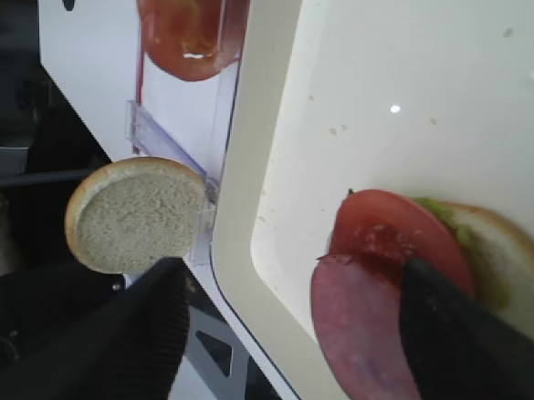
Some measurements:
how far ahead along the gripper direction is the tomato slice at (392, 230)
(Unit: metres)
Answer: 0.035 metres
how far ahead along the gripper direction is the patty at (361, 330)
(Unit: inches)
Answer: 1.0 inches
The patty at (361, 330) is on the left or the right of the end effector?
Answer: right
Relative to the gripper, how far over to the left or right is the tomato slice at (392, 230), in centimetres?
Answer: right by 3.4 centimetres
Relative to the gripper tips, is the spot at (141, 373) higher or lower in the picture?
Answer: lower
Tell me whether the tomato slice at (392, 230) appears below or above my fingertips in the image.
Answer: above
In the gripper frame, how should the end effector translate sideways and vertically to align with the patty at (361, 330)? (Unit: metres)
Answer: right by 0.023 metres, then down by 0.034 metres
